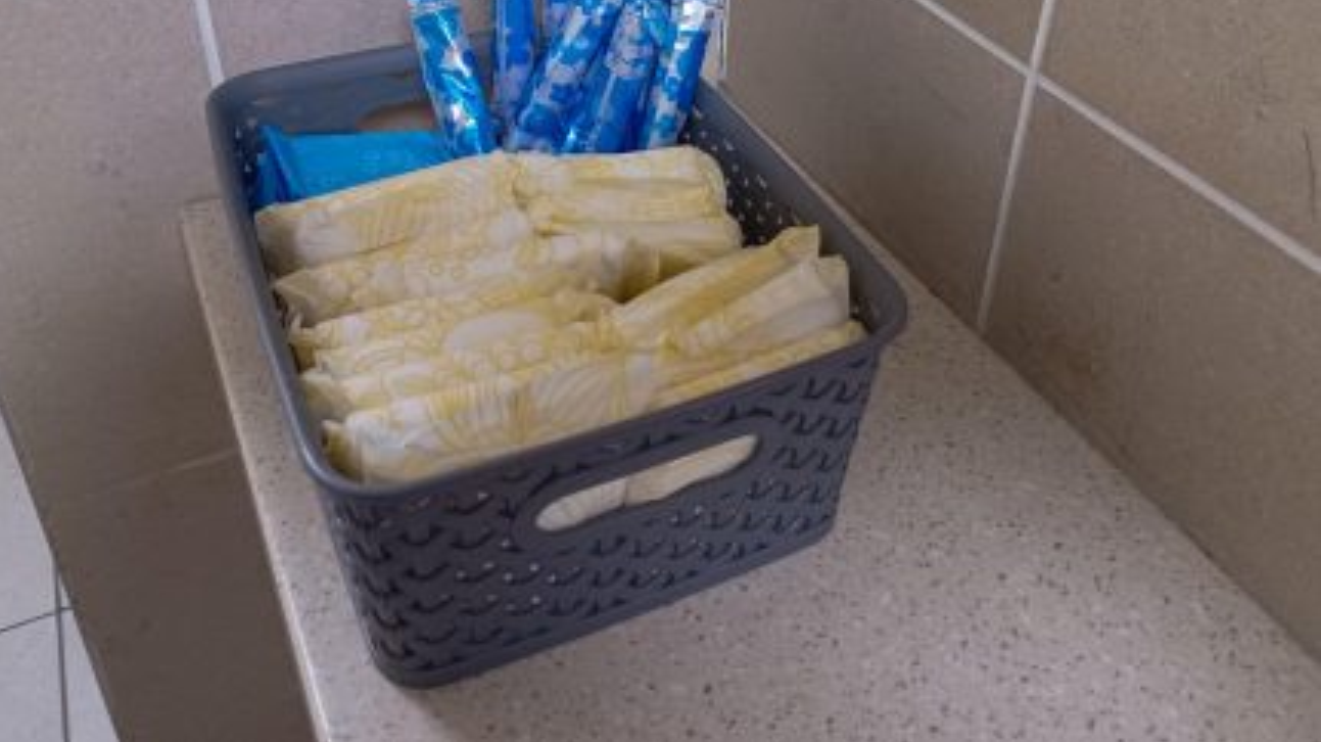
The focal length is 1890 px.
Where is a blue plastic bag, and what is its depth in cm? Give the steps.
Location: (335, 160)
Endpoints: (255, 176), (445, 145)
Apparent size = sqrt((445 - 255)**2 + (176 - 145)**2) = 193 px
Actual size ~ 8.2 cm
Depth = focal length * actual size / apparent size = 1890 * 8.2 / 193 = 80.3 cm
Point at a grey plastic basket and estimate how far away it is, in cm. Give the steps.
Location: (479, 519)
Endpoints: (240, 256), (816, 538)
Apparent size = sqrt((816 - 240)**2 + (538 - 256)**2) = 641 px
Actual size ~ 22.9 cm
Depth = focal length * actual size / apparent size = 1890 * 22.9 / 641 = 67.5 cm
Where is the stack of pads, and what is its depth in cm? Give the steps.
Location: (537, 308)
Endpoints: (292, 320), (844, 295)
Apparent size = sqrt((844 - 292)**2 + (320 - 295)**2) = 553 px
Actual size ~ 20.6 cm
Depth = focal length * actual size / apparent size = 1890 * 20.6 / 553 = 70.4 cm
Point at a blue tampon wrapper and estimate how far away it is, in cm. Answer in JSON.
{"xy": [513, 7], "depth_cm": 83.4}
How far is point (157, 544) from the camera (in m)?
1.013
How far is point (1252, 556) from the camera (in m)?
0.695
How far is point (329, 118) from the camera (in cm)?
84.8
